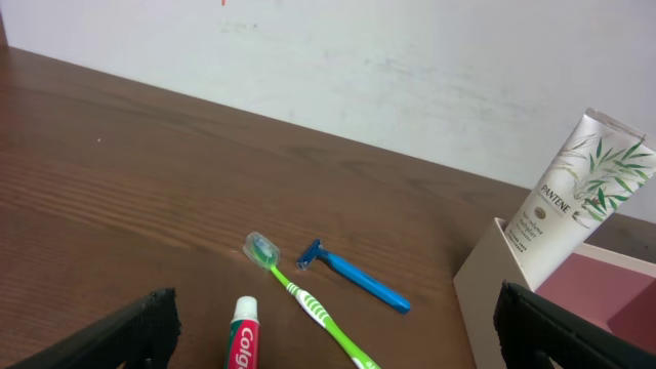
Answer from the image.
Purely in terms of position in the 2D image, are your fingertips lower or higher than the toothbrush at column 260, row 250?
lower
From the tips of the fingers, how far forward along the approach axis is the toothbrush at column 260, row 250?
18.5 cm
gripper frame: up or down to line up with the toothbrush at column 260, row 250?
down
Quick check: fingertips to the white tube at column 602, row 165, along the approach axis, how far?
15.0 cm
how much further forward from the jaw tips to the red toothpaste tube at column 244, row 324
10.0 cm
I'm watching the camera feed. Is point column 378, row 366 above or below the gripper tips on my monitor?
below
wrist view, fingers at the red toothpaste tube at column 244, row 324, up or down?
down
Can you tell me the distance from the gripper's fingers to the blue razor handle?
23.6 cm
